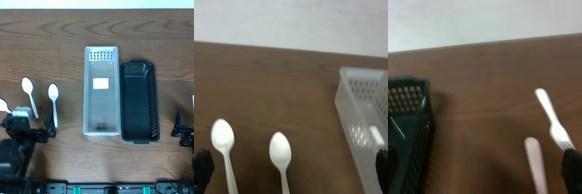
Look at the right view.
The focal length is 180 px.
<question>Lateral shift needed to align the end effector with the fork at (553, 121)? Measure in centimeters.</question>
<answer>Right by 13.9 cm.</answer>
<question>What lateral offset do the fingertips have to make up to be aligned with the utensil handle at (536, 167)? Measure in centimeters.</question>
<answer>Right by 8.9 cm.</answer>
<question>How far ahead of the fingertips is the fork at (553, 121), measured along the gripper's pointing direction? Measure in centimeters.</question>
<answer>20.9 cm.</answer>
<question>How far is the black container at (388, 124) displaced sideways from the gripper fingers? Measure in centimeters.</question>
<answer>Left by 18.7 cm.</answer>
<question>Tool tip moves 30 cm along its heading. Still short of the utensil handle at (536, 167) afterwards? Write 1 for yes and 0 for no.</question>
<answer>0</answer>
